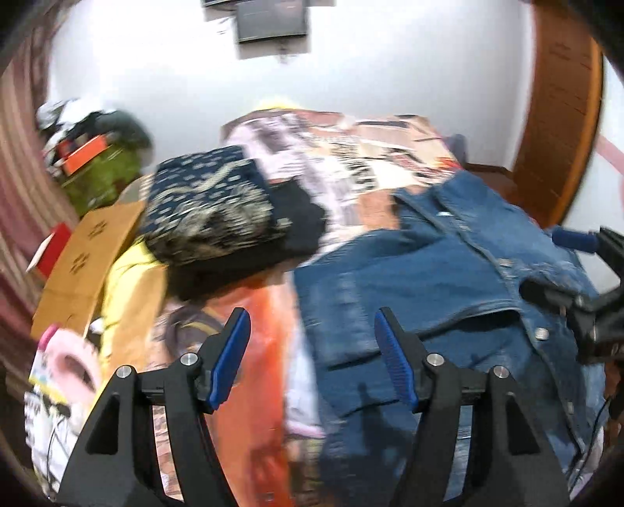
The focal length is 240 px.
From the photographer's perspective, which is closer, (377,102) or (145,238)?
(145,238)

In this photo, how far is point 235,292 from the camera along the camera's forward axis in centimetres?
35.3

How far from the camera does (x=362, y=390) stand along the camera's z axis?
0.599ft

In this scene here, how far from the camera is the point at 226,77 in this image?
106.3 cm

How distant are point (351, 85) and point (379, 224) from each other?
4.288ft

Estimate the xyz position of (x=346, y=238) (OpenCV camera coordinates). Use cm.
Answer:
(4.9, -2.0, 35.4)

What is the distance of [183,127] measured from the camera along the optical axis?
1.225m

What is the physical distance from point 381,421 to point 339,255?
0.716ft

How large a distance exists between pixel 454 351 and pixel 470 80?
1.971 metres

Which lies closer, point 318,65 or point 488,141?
point 318,65

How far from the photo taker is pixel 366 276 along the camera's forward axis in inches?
10.99

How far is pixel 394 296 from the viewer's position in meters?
0.251

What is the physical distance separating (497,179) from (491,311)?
88.11 inches

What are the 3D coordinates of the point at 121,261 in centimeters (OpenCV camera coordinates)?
(-34.6, 1.6, 33.2)

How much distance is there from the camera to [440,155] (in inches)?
26.31

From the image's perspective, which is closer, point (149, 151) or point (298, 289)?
point (298, 289)

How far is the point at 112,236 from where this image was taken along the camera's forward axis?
50.1cm
